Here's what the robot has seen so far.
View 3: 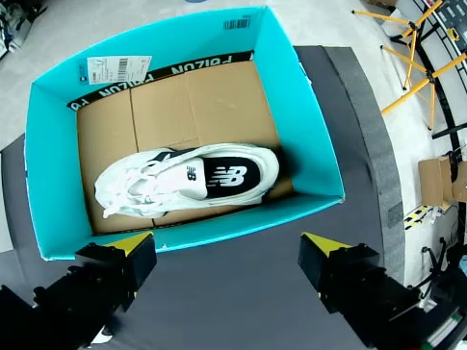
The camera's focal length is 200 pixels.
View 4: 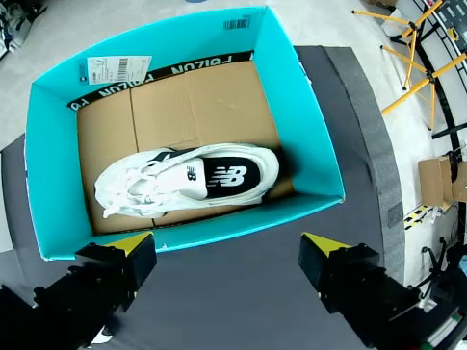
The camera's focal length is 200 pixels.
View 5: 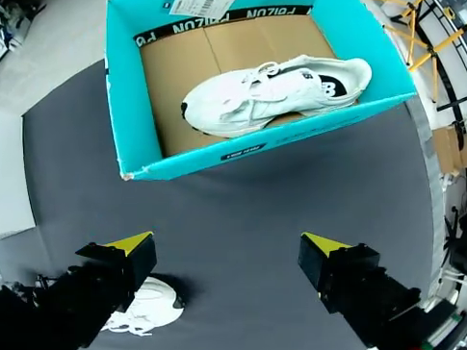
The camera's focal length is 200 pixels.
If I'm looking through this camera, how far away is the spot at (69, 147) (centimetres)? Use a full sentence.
The depth of the spot at (69, 147) is 31.4 cm.

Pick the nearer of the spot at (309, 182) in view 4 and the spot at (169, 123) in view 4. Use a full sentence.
Checking the spot at (309, 182) in view 4 against the spot at (169, 123) in view 4, the one with less depth is the spot at (309, 182) in view 4.

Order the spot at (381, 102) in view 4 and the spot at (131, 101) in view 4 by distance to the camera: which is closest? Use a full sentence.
Measured from the camera, the closer of the spot at (381, 102) in view 4 and the spot at (131, 101) in view 4 is the spot at (131, 101) in view 4.

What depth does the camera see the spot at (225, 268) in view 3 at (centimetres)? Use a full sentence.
The spot at (225, 268) in view 3 is at a depth of 33.6 cm.

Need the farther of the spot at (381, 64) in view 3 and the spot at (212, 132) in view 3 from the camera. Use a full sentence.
Between the spot at (212, 132) in view 3 and the spot at (381, 64) in view 3, the one that lies farther from the camera is the spot at (381, 64) in view 3.

